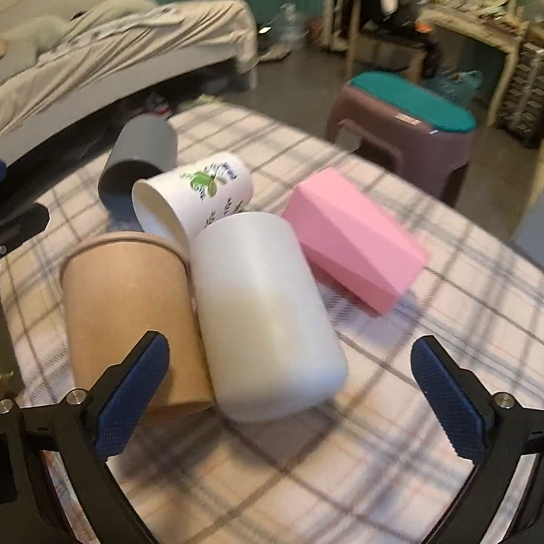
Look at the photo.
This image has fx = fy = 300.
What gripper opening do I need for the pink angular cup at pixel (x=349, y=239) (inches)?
Maybe 2.3 inches.
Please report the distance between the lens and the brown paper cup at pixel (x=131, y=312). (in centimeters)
Around 11.9 centimeters.
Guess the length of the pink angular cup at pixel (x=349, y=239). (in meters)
I make the pink angular cup at pixel (x=349, y=239) about 0.097 meters.
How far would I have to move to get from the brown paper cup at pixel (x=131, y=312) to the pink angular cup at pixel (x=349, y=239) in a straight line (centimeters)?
~12.9 centimeters
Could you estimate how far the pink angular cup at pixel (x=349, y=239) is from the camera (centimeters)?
Roughly 18.1 centimeters.
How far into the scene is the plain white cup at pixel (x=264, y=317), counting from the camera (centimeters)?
About 12.9 centimeters.
